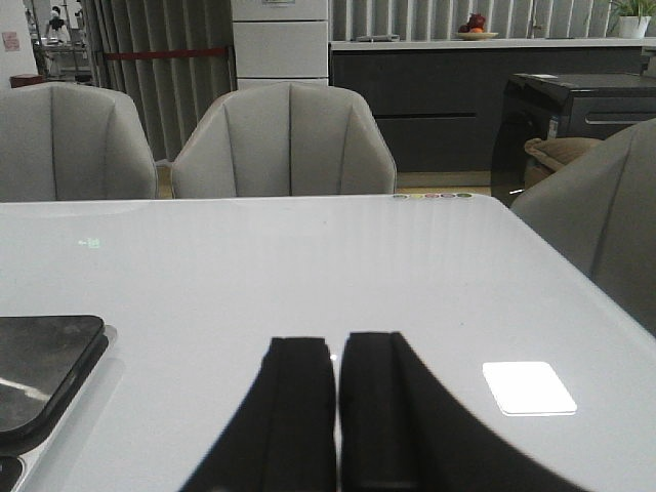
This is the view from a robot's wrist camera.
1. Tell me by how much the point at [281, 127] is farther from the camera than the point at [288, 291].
~23.1 inches
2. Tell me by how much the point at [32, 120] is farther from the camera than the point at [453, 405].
~40.6 inches
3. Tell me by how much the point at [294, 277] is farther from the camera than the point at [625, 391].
~7.6 inches
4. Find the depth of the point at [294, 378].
~4.1 inches
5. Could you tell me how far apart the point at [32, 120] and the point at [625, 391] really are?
~47.1 inches
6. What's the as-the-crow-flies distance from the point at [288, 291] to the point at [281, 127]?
~26.2 inches
